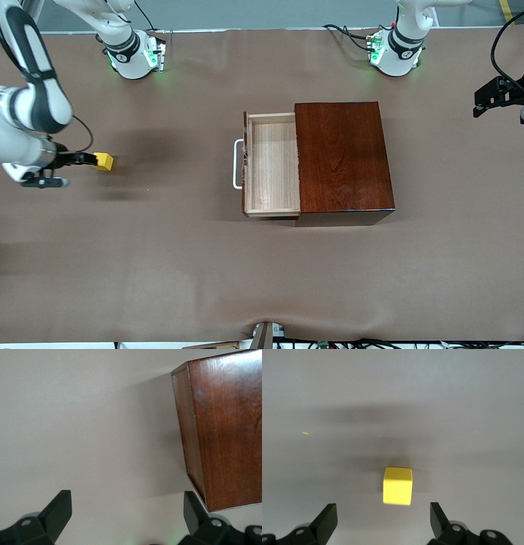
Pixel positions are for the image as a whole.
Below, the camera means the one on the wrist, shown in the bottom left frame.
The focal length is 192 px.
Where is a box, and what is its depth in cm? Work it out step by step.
Pixel: (246, 431)
Edge pixels: (232, 353), (256, 502)
Span in the image = √((256 - 232)² + (502 - 353)²) = 151 px
Real span ≈ 33.8 cm
Distance from the camera = focal length × real span / span in the image = 192 × 33.8 / 151 = 43.0 cm
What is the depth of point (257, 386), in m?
0.39
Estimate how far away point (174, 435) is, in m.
0.63
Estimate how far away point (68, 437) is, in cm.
63.1
